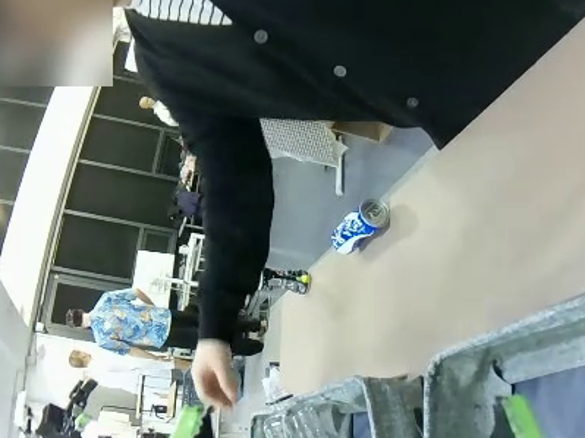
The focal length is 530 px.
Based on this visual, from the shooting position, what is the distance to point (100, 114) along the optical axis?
21.088 feet

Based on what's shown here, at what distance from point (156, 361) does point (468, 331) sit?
4627 mm

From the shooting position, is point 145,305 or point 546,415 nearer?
point 546,415

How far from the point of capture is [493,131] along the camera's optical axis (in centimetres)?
60.8

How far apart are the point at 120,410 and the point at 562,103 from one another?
5.96 metres

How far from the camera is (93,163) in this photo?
6.29 metres

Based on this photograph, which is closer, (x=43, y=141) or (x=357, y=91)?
(x=357, y=91)

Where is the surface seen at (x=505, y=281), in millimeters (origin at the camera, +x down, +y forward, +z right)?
(66, 535, 229)

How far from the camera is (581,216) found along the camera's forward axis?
44.4cm

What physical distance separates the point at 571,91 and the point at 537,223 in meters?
0.14

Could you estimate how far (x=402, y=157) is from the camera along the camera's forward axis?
2805mm

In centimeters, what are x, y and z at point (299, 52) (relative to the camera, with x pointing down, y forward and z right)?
(-20.2, 61.9, 0.6)

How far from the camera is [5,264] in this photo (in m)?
5.32

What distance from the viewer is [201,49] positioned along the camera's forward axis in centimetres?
63.6

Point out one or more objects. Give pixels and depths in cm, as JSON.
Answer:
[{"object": "blue can", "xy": [355, 226], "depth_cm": 87.0}, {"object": "Can basket", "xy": [565, 324], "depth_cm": 36.6}]

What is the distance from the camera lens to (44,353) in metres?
5.43

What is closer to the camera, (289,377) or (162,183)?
(289,377)

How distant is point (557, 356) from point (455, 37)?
372mm
